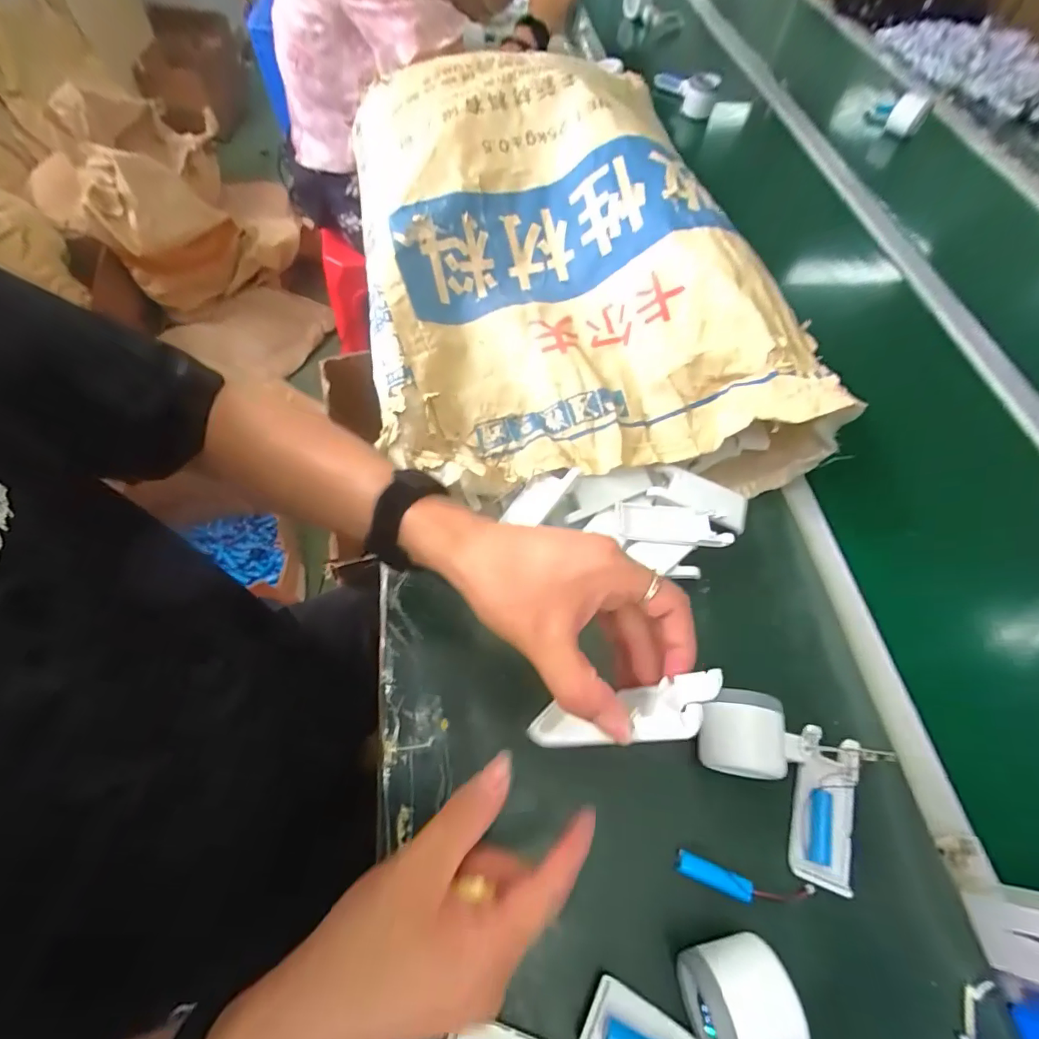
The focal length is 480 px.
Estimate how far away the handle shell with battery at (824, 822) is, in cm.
35.4
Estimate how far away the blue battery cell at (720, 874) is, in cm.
33.8
